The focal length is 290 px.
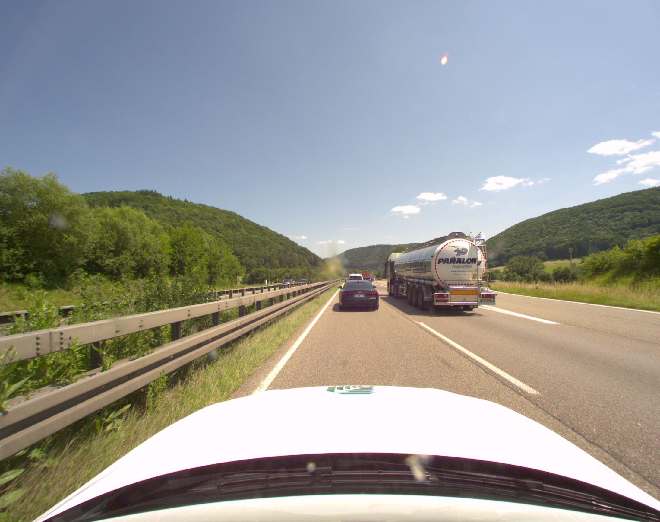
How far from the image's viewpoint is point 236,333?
559cm

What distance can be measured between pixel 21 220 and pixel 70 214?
294cm

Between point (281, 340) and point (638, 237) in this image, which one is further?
point (638, 237)

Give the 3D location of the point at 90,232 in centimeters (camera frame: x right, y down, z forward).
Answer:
(-2107, -240, 2738)

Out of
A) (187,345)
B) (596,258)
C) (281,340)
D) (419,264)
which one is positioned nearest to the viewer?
(187,345)

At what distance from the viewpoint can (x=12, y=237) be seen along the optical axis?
933 inches

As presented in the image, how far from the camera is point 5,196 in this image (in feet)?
80.1

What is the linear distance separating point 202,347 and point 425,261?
10.7 m

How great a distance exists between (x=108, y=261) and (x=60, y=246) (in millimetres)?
6871

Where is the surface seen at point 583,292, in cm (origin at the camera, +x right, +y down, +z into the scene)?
(1604, 199, 1745)

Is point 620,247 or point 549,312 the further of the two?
point 620,247

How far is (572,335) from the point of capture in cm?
696

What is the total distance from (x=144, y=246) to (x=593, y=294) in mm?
45481

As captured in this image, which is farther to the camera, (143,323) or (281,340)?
(281,340)

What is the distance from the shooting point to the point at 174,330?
444 cm

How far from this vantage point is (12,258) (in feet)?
77.4

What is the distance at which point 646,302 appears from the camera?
12.8 metres

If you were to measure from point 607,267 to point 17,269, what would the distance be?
56.5 meters

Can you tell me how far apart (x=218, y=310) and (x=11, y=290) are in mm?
28148

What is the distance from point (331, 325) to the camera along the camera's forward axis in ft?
30.3

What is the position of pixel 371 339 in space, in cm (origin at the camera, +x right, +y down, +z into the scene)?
(101, 187, 691)

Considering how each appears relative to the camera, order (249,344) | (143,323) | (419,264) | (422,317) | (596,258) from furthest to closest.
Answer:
(596,258)
(419,264)
(422,317)
(249,344)
(143,323)

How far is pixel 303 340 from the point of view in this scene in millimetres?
7093
